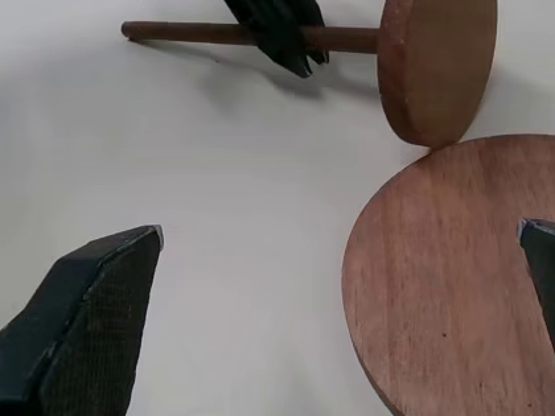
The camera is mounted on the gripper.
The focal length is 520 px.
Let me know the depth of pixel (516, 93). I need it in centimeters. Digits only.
24.2
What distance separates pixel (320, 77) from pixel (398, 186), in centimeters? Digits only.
10.2
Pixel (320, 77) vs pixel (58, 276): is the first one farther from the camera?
yes
